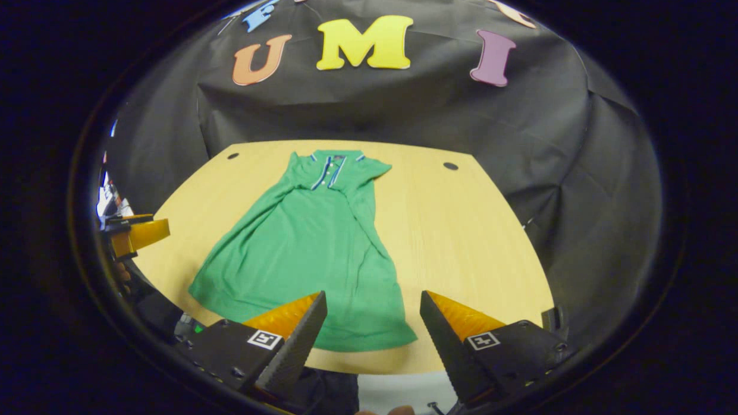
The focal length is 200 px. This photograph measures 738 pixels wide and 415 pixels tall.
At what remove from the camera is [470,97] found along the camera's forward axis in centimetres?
50.7

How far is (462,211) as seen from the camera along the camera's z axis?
413 millimetres

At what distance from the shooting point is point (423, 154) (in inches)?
25.78

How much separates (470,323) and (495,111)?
77.2 cm

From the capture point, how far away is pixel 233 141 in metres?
0.778

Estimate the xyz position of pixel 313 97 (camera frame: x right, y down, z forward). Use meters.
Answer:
(-0.219, -0.489, 0.603)

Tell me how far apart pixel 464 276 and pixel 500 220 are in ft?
0.728

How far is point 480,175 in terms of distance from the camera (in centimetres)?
56.9

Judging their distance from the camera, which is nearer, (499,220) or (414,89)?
(499,220)

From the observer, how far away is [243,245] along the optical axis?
0.295m

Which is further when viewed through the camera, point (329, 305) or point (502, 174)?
point (502, 174)

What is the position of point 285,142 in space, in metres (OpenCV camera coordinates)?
(-0.345, -0.303, 0.692)

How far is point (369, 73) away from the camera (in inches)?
20.19

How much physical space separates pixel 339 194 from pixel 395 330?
13.32 inches

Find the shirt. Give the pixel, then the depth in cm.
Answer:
(308, 248), 31.4 cm

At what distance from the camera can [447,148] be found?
69.6 cm

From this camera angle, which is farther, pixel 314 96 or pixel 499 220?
pixel 314 96

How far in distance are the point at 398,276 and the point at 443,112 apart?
25.49 inches
